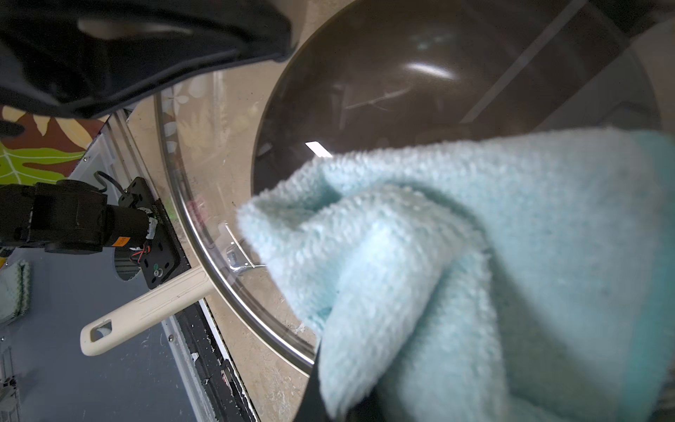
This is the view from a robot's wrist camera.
<question>How far from the camera would you say the point at (381, 232) is?</question>
<answer>That's 0.054 m.</answer>
<question>Find the distance between the point at (315, 285) and the camera.</question>
<answer>It's roughly 0.064 m from the lens.</answer>
<question>What's the distance to the point at (256, 364) from the camera position?</question>
<answer>Maybe 0.317 m.</answer>
<question>From the point at (182, 352), how far is the point at (256, 364)?</question>
<answer>My estimate is 0.136 m.</answer>
<question>Judge whether the point at (182, 352) lies more than 0.22 m away from the camera. (Y/N)</question>
<answer>Y.</answer>
<question>How much distance separates the camera from the point at (132, 285)?</question>
<answer>It's roughly 0.420 m from the lens.</answer>
